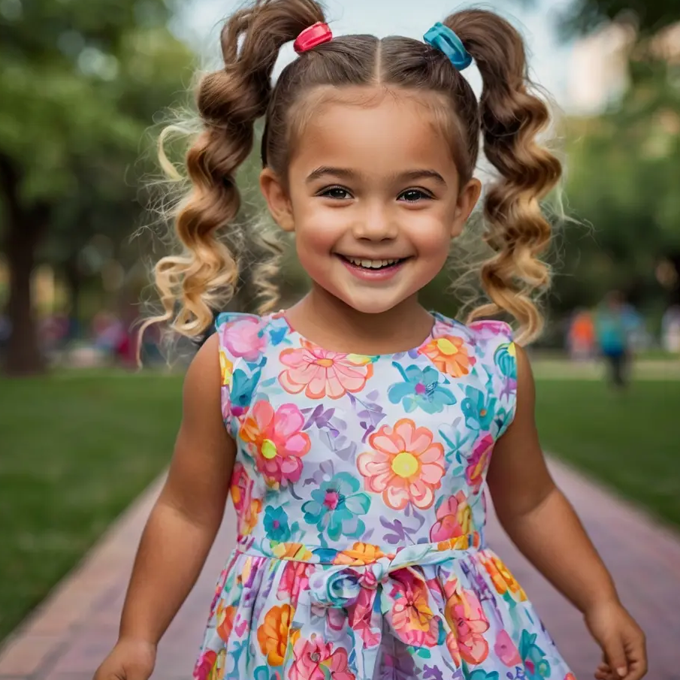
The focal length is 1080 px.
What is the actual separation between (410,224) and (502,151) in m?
0.43

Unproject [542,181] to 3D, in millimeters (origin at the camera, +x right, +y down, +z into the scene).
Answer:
(405, -316, 2163)

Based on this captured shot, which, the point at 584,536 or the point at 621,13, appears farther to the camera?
the point at 621,13

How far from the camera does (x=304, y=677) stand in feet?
5.85

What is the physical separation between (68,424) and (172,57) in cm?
1251

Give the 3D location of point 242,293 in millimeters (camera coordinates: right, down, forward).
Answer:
(-324, -155, 3586)

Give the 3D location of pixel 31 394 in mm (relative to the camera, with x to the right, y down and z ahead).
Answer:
(-4672, 830, 16333)

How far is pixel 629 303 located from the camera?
45743 mm

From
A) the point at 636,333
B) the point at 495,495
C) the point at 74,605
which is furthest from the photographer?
the point at 636,333

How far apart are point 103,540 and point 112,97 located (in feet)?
47.3

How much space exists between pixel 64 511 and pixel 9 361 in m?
16.2

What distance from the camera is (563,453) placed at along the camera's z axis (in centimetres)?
943

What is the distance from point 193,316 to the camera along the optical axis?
2120 mm

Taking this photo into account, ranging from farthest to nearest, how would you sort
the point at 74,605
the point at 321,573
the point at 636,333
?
the point at 636,333 → the point at 74,605 → the point at 321,573

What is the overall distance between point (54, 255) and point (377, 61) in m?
31.7

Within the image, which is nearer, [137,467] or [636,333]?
[137,467]

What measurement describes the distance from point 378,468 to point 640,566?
3.59m

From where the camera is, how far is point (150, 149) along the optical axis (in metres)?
2.93

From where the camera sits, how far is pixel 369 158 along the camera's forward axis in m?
1.81

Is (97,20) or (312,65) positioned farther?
(97,20)

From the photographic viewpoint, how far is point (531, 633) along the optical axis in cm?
195

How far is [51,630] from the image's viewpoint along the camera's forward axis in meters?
4.05

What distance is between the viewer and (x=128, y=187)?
24.4 meters
